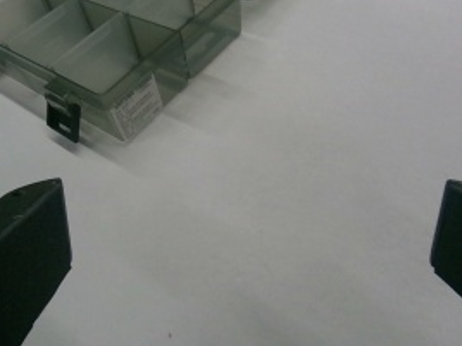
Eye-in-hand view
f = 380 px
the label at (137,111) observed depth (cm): 22.2
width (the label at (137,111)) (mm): 31
